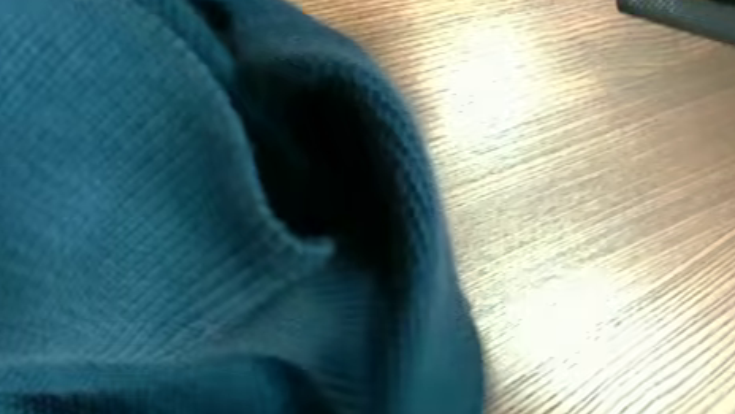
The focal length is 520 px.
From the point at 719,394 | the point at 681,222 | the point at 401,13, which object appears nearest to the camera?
the point at 401,13

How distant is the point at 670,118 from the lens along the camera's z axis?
0.963ft

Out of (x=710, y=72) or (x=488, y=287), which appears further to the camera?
(x=710, y=72)

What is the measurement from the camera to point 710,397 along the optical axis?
1.062 ft

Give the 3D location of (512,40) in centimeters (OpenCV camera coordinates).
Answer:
(7.0, -8.1, 24.3)

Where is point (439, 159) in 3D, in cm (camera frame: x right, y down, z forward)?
(3.3, -2.1, 22.9)

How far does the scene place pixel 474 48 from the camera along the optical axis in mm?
234

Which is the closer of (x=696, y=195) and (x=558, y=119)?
(x=558, y=119)

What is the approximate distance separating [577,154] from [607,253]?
0.059 metres

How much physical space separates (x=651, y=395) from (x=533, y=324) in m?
0.111

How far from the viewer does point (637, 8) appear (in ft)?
0.488

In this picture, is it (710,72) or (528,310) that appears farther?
(710,72)

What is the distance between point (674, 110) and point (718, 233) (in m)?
0.092

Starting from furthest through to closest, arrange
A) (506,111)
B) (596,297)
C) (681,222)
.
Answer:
(681,222)
(596,297)
(506,111)

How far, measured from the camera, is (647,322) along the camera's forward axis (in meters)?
0.293

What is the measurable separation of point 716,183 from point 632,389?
5.65 inches

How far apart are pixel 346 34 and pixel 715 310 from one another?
0.296 m

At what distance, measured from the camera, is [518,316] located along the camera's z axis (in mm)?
253

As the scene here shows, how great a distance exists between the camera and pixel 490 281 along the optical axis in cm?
24.4

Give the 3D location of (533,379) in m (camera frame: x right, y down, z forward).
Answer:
(0.085, 0.088, 0.258)

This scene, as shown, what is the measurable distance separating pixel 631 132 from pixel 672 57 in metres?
0.058

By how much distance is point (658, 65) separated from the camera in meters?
0.287

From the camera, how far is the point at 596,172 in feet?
0.886
